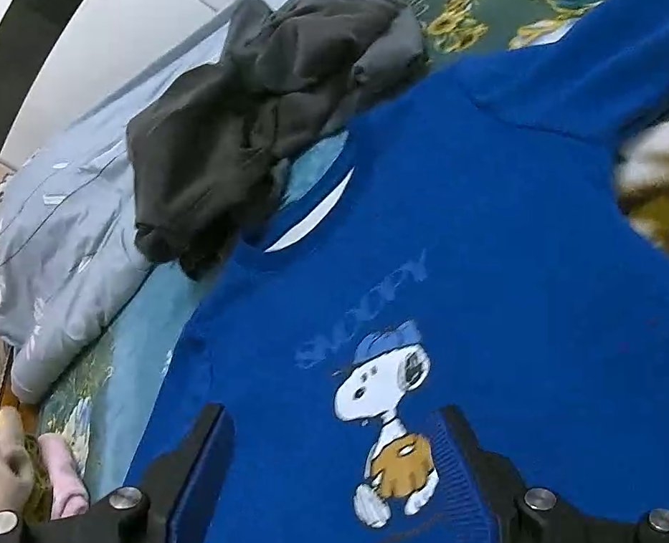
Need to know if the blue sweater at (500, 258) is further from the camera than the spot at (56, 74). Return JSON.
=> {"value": false}
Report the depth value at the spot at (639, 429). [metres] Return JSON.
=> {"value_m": 0.124}
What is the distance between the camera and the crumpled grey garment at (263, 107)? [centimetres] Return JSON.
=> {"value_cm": 48.6}
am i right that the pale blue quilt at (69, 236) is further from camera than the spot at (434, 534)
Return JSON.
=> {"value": true}
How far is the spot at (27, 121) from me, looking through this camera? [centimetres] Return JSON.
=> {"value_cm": 144.4}
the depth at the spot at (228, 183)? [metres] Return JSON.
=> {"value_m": 0.393}
